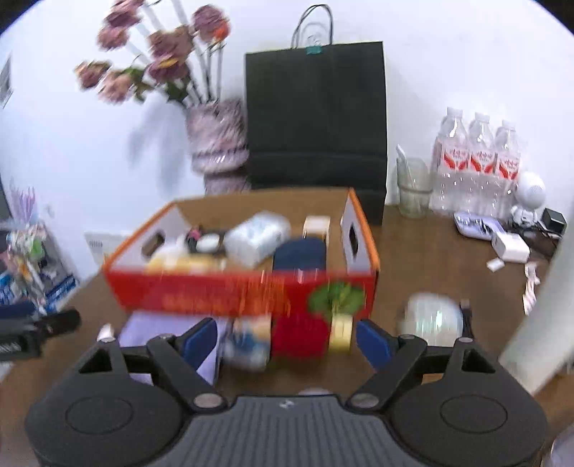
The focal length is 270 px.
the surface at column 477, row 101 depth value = 365 millimeters
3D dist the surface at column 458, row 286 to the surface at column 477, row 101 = 388 millimeters
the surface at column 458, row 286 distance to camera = 308 millimeters
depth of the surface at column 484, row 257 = 356 millimeters
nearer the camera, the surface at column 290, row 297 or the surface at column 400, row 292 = the surface at column 290, row 297
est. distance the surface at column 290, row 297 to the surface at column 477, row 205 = 462 millimeters
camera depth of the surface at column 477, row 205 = 450 millimeters
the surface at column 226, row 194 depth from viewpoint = 456 millimeters
